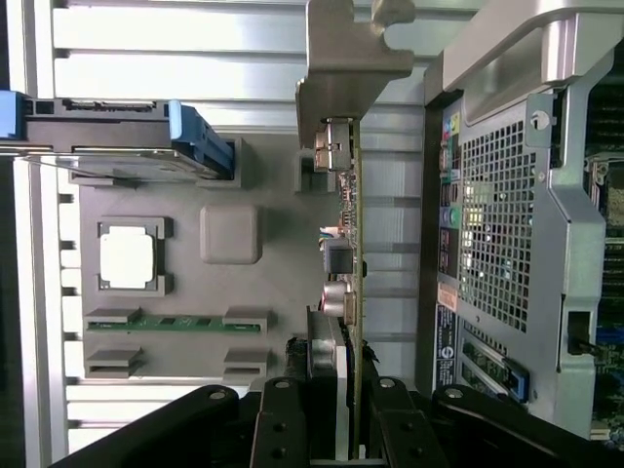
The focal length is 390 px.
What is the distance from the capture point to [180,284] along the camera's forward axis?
0.323m

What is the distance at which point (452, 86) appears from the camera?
261 millimetres

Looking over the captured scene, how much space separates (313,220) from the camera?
0.323 meters

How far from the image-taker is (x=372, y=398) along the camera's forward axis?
101 mm

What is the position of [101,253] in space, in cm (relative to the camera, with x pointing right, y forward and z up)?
(-16.6, 30.3, -1.2)

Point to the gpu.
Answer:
(357,224)

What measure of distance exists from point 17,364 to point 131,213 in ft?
0.581

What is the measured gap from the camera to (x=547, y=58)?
170 mm

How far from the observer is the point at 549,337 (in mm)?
174

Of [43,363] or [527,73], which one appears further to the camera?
[43,363]

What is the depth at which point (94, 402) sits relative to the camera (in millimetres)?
335

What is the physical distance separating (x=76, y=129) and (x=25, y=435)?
0.318 meters

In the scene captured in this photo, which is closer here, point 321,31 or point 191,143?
point 321,31

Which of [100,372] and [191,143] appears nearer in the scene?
[191,143]

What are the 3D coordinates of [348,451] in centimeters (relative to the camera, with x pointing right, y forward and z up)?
(1.1, 11.5, -6.4)

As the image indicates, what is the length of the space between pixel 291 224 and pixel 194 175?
9.3 cm

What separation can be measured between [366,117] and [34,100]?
0.764 feet

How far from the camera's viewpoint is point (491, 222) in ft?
0.755

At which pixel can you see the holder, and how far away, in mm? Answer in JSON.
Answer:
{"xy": [273, 292], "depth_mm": 327}
